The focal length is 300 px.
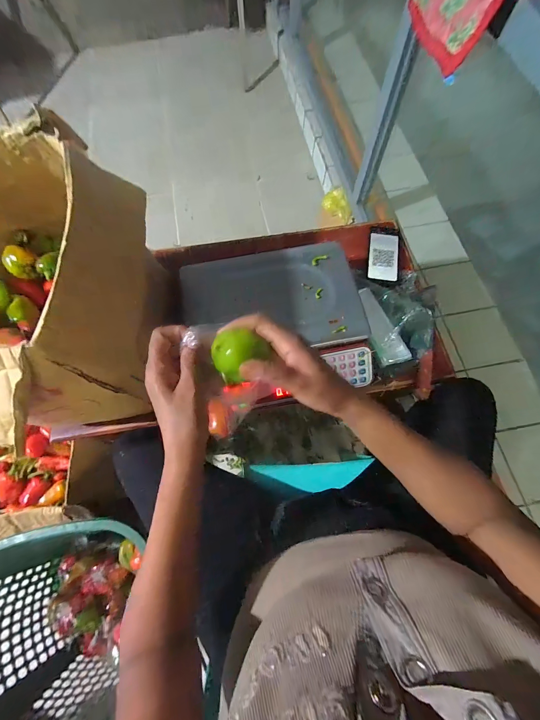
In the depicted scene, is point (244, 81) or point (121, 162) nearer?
point (121, 162)

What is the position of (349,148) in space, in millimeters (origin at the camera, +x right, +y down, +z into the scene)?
(339, -898, 1263)

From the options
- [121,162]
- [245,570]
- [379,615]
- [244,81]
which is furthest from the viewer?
[244,81]

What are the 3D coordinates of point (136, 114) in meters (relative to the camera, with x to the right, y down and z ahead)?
(-0.662, -1.215, 1.469)

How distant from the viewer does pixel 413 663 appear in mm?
209

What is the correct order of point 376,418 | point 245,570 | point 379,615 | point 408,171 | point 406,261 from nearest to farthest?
1. point 379,615
2. point 376,418
3. point 245,570
4. point 406,261
5. point 408,171

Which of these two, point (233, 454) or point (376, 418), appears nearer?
point (376, 418)

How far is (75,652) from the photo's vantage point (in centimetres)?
72.4

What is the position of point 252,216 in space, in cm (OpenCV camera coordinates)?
(-8.1, -66.4, 137.1)

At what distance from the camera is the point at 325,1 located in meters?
1.601

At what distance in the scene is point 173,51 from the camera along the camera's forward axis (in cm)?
151.9

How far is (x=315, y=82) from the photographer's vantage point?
1.397 meters

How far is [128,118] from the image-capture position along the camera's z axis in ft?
4.874

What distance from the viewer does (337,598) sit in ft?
0.841

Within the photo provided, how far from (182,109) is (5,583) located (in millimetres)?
1992

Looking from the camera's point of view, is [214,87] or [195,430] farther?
[214,87]

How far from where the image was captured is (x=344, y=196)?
3.879 ft

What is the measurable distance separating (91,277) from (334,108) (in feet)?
4.819

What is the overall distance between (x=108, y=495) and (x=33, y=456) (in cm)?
19.5

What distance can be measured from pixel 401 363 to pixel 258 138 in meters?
1.720

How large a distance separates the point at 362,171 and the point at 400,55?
1.005 feet

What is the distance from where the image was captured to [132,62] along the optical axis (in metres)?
1.460

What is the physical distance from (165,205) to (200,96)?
0.704 metres
